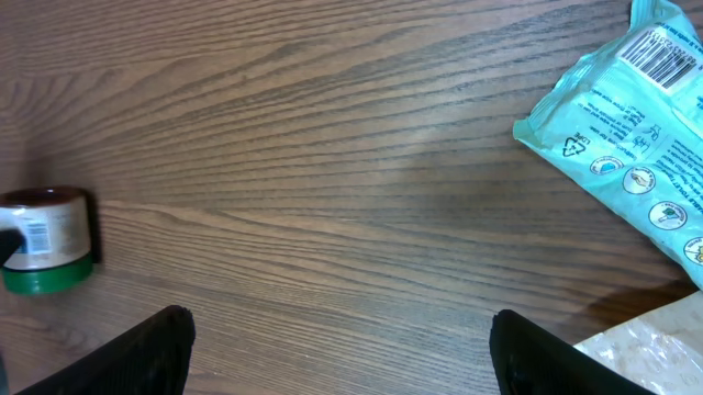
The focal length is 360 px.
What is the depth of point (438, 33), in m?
0.199
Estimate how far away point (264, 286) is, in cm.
28.7
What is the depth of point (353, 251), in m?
0.249
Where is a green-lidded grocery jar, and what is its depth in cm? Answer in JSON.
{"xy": [47, 267], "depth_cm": 31.4}
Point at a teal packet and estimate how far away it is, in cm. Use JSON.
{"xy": [613, 127], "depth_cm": 15.8}
